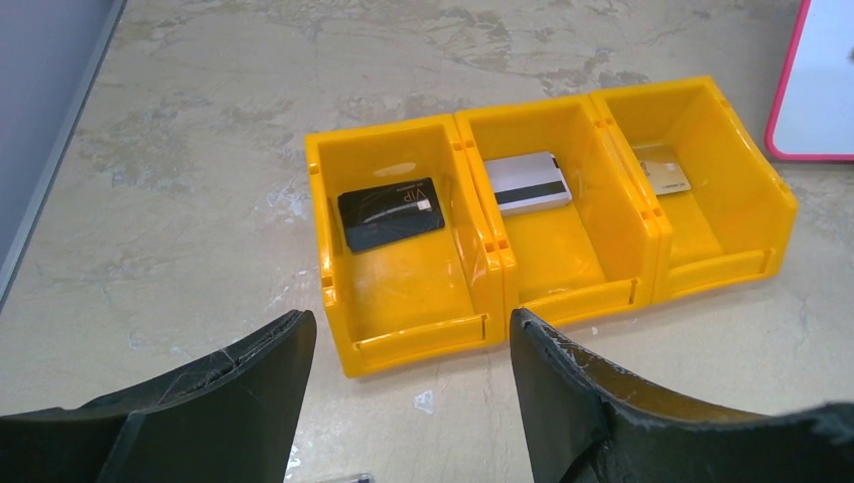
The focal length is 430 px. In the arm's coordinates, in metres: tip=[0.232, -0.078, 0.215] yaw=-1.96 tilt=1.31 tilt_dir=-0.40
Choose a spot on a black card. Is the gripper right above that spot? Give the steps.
Black card: pixel (393, 211)
Spot straight below the gripper: (410, 400)
Error right in the picture ≈ -0.020 m
Error up in the picture ≈ 0.160 m
Picture right, in the arm's axes = (cos(yaw), sin(yaw)) = (cos(-1.96), sin(-1.96)) = (-0.379, -0.925)
Picture up, in the arm's axes = (-sin(yaw), cos(yaw)) = (0.925, -0.379)
Move = error right × picture right + error up × picture up = -0.020 × (-0.379, -0.925) + 0.160 × (0.925, -0.379) = (0.156, -0.042) m
New position = tip + move = (0.232, -0.078) + (0.156, -0.042) = (0.388, -0.120) m
Length of the move = √(0.156² + (-0.042)²) = 0.162 m
Lined up (within 0.02 m)? 0.162 ≥ 0.02, so no
